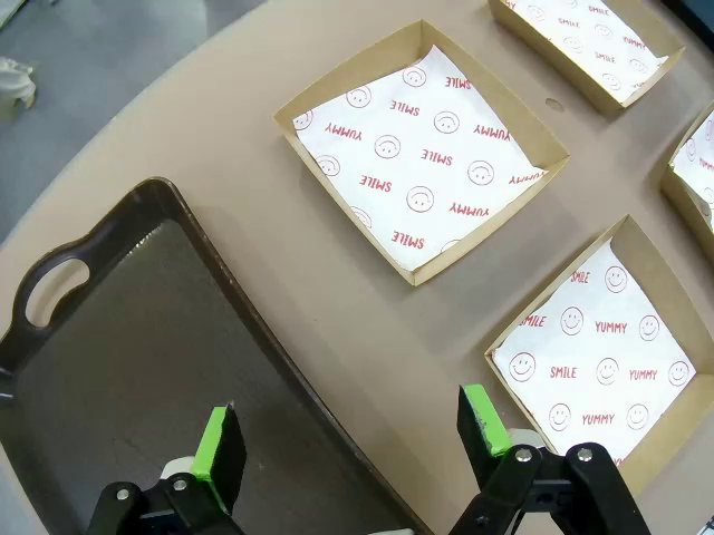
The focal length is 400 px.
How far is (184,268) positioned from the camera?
262 mm

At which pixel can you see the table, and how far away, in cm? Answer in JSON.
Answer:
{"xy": [334, 312], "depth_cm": 25.0}

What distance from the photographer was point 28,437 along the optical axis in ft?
0.84

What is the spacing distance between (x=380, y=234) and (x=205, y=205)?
126 mm

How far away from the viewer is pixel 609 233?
22.6 centimetres

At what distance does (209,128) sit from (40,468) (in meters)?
0.33

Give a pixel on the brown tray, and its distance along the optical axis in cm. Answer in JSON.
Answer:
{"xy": [113, 358], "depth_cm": 25.8}

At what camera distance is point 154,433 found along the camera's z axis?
0.24m

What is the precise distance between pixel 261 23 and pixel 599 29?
29.6 cm

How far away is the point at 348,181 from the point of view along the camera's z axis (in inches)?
10.29

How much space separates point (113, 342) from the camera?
260mm

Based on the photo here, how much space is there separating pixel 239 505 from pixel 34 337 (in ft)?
0.74

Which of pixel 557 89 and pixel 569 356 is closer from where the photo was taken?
pixel 569 356

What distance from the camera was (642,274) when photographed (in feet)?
0.75

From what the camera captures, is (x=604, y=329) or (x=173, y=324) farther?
(x=173, y=324)

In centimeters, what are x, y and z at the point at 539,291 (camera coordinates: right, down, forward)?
(11.6, 1.2, 23.8)

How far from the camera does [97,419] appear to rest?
0.25 m

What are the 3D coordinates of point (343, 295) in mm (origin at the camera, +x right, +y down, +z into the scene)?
(-8, 15, 251)
